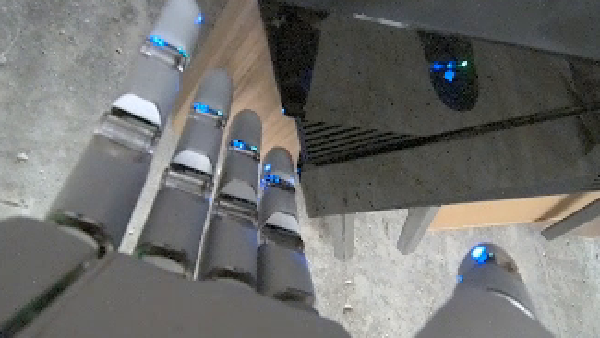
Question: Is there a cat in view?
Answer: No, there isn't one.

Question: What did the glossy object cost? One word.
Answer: Unknown

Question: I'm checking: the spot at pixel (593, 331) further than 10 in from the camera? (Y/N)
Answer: Y

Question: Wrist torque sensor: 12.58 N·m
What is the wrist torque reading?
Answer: The wrist torque sensor reads 12.58 N·m.

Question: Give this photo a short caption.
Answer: A grey robot hand with glowing blue lights reaches toward a glossy black object above a concrete-like floor.

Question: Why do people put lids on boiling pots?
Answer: A lid traps heat and steam, so the food cooks faster and uses less energy.

